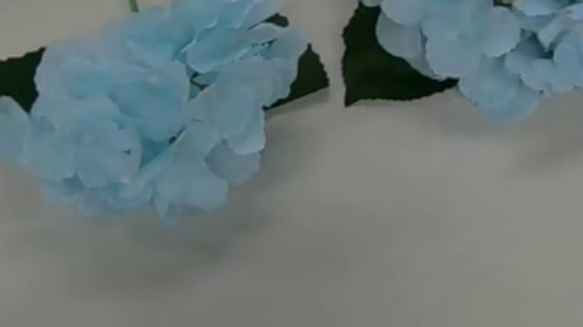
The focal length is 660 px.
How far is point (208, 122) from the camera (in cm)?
29.4
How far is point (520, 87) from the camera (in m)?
0.34
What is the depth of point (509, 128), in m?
0.37
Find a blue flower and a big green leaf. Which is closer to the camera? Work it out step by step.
Blue flower: pixel (185, 103), depth: about 28.5 cm
Big green leaf: pixel (366, 70), depth: about 38.0 cm
Compare the depths: 28.5 < 38.0
Closer to the camera: blue flower
